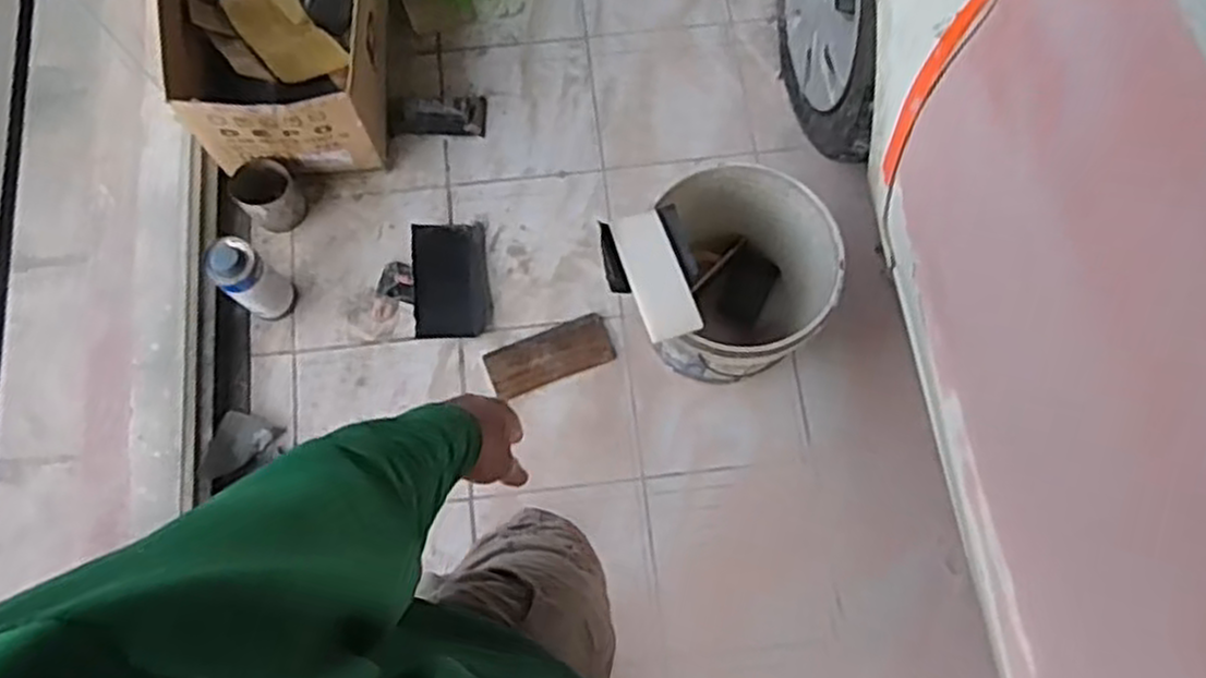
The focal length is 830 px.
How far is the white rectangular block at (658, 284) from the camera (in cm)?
120.2
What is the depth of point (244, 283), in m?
1.412
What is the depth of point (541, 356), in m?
1.581
